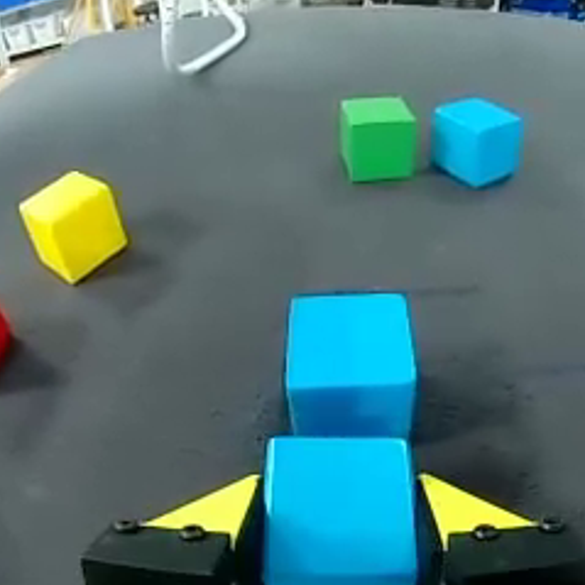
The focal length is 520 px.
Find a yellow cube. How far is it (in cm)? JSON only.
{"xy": [74, 216], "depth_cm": 17.3}
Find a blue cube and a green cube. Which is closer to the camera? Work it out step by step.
Blue cube: at (339, 495), depth ≈ 9.3 cm
Green cube: at (378, 130), depth ≈ 22.2 cm
Comparison: 9.3 < 22.2
Closer to the camera: blue cube
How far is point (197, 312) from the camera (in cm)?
17.4
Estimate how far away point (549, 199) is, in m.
0.226
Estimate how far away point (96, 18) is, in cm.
337.0
